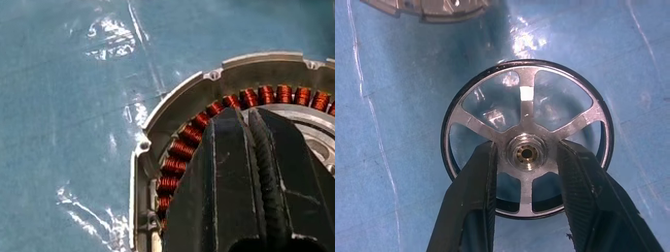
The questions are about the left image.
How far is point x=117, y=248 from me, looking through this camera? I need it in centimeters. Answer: Looks like 14.4 cm.
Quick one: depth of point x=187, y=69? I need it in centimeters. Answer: It's about 18.1 cm away.
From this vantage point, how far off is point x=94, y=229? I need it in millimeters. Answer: The depth is 148 mm.
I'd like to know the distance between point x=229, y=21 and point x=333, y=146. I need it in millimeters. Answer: It comes to 92 mm.
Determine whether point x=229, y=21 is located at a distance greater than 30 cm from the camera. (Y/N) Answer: N.
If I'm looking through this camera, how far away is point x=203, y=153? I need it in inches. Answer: That's 3.1 in.
